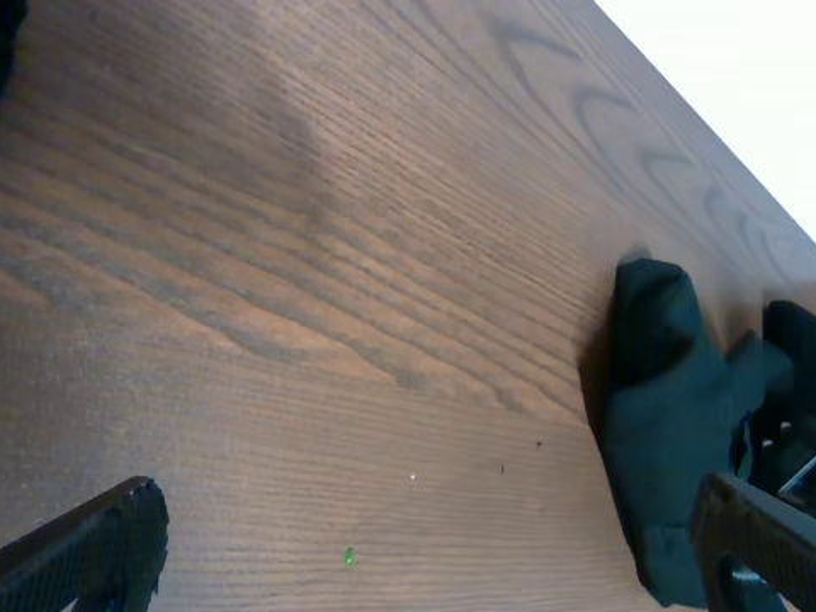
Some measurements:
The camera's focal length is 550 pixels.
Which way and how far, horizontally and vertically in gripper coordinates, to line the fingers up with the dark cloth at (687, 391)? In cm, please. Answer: Move 19.6cm to the right and 15.9cm down.
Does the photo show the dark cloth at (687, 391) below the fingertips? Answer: No.
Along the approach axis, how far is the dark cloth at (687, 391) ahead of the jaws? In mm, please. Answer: Estimated 261mm.
